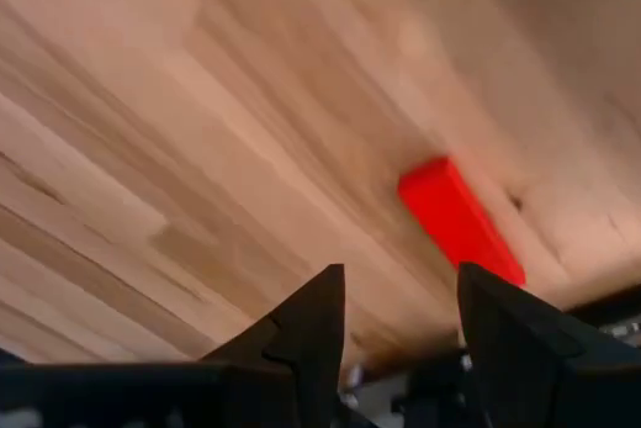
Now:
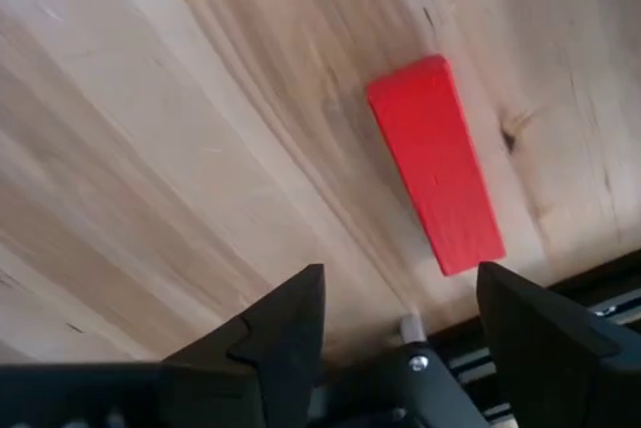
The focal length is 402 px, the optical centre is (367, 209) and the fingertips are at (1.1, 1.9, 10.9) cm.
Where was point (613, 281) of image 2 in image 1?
[632, 303]
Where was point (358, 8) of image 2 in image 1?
[384, 132]
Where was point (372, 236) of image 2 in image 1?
[424, 271]
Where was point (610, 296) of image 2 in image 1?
[630, 315]
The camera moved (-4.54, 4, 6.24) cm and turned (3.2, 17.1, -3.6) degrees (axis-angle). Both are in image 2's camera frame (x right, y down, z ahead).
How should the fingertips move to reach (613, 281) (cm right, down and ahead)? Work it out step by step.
Same point in image 1: (632, 303)
Lens distortion: small
Corrected for the turn = (632, 303) rotated by (-3.2, -17.1, 3.6) degrees = (481, 324)
Parallax in x = 481 - 613 = -132 px
Pixels from centre = 481 - 367 = 114 px
Depth = (focal length * move right - pixels from centre * move ahead) / parallax = (402 * (-4.54) - 114 * 6.24) / (-132) = (-1825.08 - 711.36) / (-132) = -2536.44 / (-132) = 19.2 cm
Right of the camera ≈ 11.9 cm
Down from the camera ≈ 3.5 cm
From the fingertips = (right, down, depth) - fingertips = (11.9, 3.5, 19.2) - (1.1, 1.9, 10.9) = (10.8, 1.6, 8.3) cm
Between the fingers? no
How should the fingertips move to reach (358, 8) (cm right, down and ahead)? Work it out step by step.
Same point in image 1: (384, 132)
Lens distortion: small
Corrected for the turn = (384, 132) rotated by (-3.2, -17.1, 3.6) degrees = (266, 151)
Parallax in y = 151 - 8 = 143 px
Pixels from centre = 151 - 209 = -58 px
Depth = (focal length * move down - pixels from centre * move ahead) / parallax = (402 * 4 - (-58) * 6.24) / 143 = (1608 - (-361.92)) / 143 = 1969.92 / 143 = 13.8 cm
Right of the camera = (x - centre x) * depth / focal length = (358 - 367) * 13.8 / 402 = -0.3 cm
Down from the camera = (y - centre y) * depth / focal length = (8 - 209) * 13.8 / 402 = -6.9 cm
From the fingertips = (right, down, depth) - fingertips = (-0.3, -6.9, 13.8) - (1.1, 1.9, 10.9) = (-1.4, -8.8, 2.9) cm
Between the fingers? no
